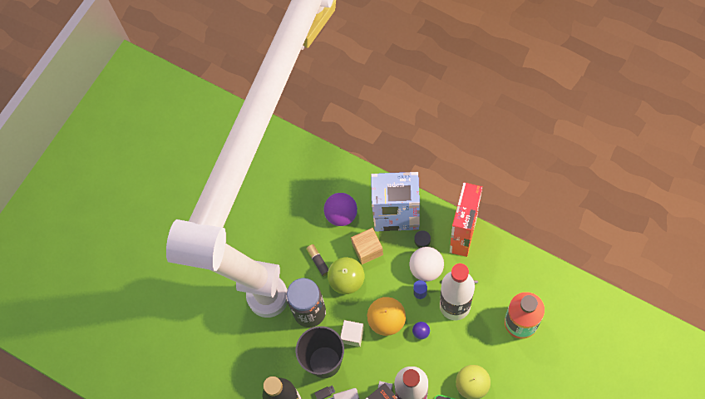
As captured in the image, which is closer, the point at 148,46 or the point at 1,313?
the point at 1,313

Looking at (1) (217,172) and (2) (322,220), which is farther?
(2) (322,220)

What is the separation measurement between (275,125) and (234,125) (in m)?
0.61

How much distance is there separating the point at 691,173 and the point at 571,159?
0.32m

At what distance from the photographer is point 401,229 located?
202.8 cm

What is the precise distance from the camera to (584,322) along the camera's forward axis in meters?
1.95

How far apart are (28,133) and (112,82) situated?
0.23m

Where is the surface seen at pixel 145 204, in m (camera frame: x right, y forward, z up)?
(-0.423, 2.088, -0.009)

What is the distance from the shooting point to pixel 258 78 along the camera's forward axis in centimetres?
157.8

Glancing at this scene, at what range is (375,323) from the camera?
1916mm

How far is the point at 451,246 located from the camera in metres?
1.97

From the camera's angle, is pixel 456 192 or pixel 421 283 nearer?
pixel 421 283

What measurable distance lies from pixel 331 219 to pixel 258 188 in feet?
0.60

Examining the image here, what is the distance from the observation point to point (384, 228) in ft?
6.63

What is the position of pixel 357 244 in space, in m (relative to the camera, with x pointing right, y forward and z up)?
(0.011, 1.983, -0.088)

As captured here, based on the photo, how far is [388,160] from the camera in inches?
111.06

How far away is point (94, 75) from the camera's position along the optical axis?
218.2cm
